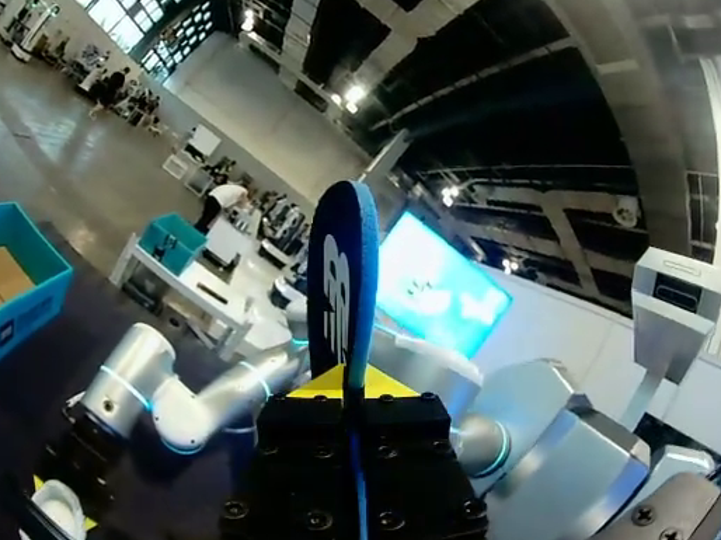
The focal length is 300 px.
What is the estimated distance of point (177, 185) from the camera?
223.29 inches

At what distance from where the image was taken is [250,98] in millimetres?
6884

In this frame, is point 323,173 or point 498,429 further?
point 323,173

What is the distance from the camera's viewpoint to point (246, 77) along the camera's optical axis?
665.9cm

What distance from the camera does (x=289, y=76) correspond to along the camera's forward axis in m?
7.010

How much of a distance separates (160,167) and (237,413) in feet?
23.843

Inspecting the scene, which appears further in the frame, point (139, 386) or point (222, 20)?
point (222, 20)

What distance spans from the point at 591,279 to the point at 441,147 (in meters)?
5.195

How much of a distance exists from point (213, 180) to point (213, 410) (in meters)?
7.240

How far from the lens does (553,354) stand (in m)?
2.166

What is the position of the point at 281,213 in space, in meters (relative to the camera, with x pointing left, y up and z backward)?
(1.717, 1.205, -6.193)

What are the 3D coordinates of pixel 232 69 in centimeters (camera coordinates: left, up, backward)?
(365.3, 564.9, -643.1)

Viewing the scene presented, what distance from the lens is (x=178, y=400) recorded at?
36.6cm

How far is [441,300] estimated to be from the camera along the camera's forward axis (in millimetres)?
1968

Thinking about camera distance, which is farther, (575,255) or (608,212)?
(575,255)

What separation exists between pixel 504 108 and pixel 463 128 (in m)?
1.276

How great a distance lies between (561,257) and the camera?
622.6 centimetres
